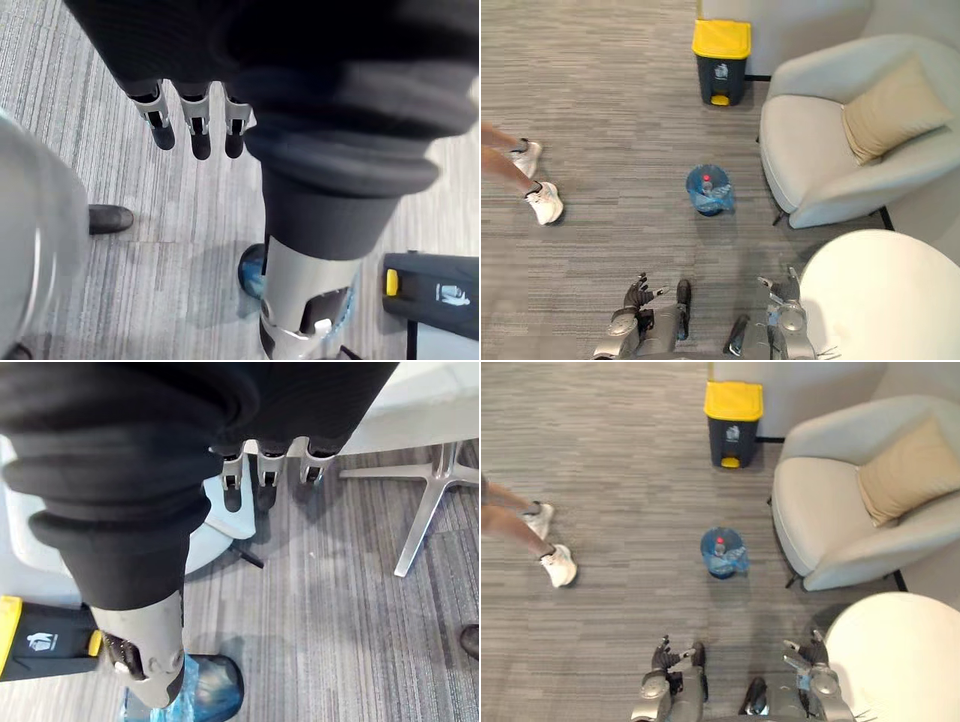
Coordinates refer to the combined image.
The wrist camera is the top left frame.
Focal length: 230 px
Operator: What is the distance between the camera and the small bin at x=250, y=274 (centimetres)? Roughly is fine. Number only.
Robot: 65
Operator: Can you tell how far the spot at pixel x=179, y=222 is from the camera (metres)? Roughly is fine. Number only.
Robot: 0.60
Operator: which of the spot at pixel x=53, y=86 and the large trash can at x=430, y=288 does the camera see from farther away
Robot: large trash can at x=430, y=288
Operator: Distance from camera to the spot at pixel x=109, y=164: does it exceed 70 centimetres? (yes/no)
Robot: no
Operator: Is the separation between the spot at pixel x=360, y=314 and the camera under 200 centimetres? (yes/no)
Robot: yes
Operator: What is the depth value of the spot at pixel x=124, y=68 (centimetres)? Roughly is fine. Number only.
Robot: 8
